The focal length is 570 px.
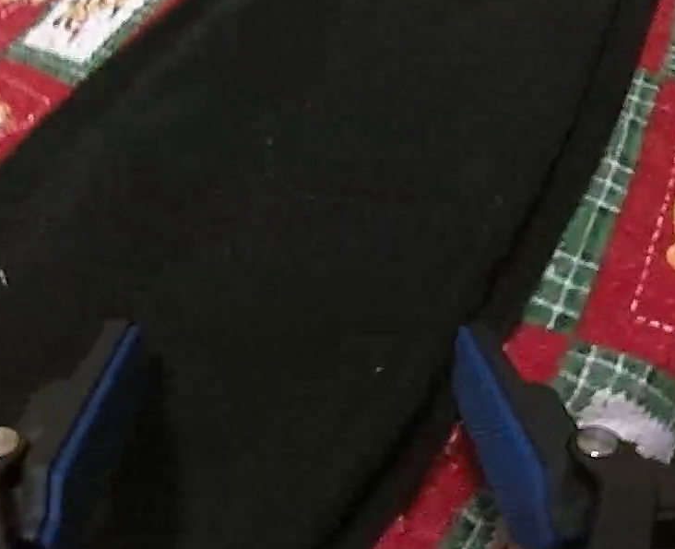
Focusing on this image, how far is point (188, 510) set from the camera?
0.108 m

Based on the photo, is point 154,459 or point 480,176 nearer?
point 154,459

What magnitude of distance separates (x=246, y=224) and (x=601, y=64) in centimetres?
12.1

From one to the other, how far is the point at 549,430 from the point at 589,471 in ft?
0.041

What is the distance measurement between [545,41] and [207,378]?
0.450ft

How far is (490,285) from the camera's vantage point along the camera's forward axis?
0.133 m

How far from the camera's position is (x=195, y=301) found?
0.132 metres

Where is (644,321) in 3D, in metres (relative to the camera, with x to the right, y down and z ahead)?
(0.078, 0.015, 0.129)

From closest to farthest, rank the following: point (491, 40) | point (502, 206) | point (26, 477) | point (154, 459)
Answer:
point (26, 477) < point (154, 459) < point (502, 206) < point (491, 40)

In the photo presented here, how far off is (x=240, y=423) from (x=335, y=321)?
0.031m

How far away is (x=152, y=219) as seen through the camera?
0.472 feet

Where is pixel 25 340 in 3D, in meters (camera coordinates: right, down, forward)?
(-0.079, 0.020, 0.129)

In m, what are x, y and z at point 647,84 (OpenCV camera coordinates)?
(0.102, -0.057, 0.155)

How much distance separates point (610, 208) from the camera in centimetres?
14.4

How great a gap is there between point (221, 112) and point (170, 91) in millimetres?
20

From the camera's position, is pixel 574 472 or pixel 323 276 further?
pixel 323 276

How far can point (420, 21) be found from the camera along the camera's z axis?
16.4 cm

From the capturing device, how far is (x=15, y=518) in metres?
0.061

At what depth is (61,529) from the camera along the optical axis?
0.210ft

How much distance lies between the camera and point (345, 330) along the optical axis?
12.6cm

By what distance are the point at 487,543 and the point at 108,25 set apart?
0.243 metres

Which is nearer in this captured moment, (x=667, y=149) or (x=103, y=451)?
(x=103, y=451)

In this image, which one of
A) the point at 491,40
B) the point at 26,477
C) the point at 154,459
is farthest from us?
the point at 491,40
